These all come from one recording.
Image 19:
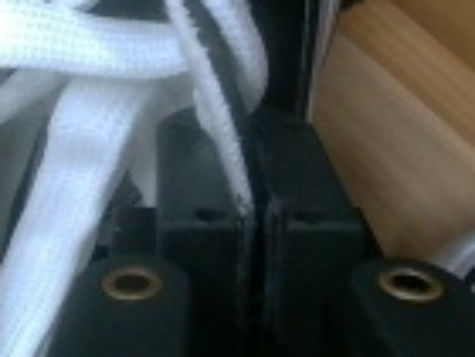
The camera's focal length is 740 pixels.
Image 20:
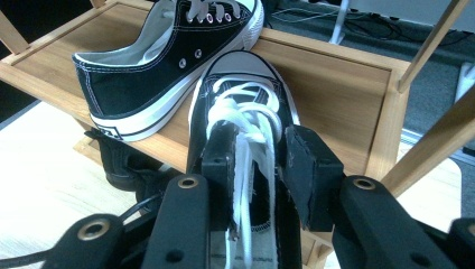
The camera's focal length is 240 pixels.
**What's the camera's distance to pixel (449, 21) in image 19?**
Maybe 318 millimeters.

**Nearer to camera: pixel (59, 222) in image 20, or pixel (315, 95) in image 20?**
It looks like pixel (315, 95) in image 20 is nearer.

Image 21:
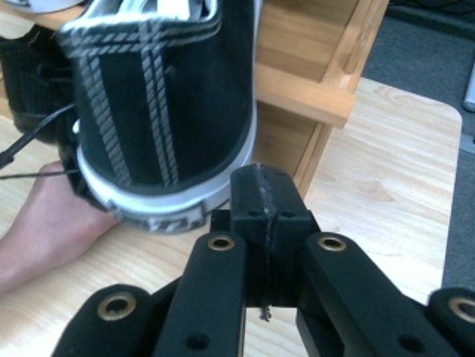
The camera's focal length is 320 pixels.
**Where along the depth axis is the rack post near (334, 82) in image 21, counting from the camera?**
Its depth is about 190 millimeters.

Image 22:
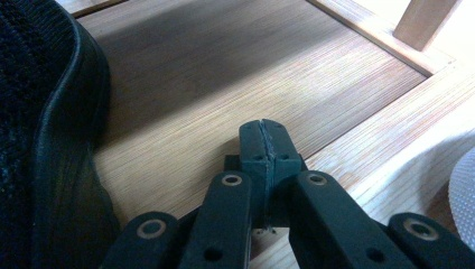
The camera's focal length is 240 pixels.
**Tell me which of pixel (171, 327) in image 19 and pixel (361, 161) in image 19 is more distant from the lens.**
Pixel (361, 161) in image 19 is the farther one.

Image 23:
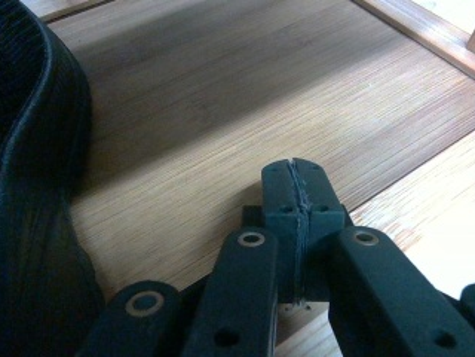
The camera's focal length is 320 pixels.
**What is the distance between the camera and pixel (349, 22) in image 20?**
It's roughly 1699 millimeters from the lens.

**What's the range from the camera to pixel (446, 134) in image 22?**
I'd say 116 millimeters.

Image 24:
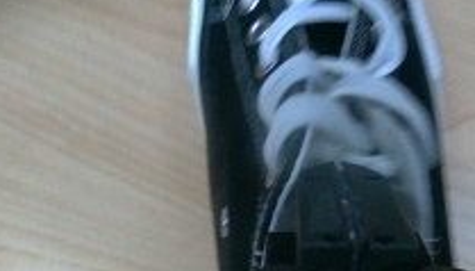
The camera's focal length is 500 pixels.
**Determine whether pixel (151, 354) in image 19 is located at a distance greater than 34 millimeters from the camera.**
yep

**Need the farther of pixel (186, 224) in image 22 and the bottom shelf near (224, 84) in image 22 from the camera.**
The bottom shelf near (224, 84) in image 22 lies farther out.

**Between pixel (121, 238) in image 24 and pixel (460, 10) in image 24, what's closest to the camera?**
Pixel (121, 238) in image 24 is closer to the camera.

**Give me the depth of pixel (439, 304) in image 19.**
72 millimeters.

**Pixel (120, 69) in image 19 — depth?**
Close to 103 millimeters.

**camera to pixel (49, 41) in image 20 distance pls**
Pixel (49, 41) in image 20 sits about 347 millimeters away.

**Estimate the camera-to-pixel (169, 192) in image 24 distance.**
Depth: 192 millimeters.

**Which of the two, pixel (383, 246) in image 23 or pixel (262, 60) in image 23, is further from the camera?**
Pixel (262, 60) in image 23 is the farther one.

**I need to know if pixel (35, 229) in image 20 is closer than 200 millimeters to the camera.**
nope

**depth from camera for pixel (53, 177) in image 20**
Approximately 424 millimeters.

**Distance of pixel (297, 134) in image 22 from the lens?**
Estimated at 122 millimeters.

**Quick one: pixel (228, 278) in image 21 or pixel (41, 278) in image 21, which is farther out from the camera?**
Pixel (41, 278) in image 21.

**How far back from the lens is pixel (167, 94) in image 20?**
217 millimeters.

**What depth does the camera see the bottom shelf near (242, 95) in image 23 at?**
About 149 millimeters from the camera.

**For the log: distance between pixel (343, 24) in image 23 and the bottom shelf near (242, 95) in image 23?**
Roughly 72 millimeters.

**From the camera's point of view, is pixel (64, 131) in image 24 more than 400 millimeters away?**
nope

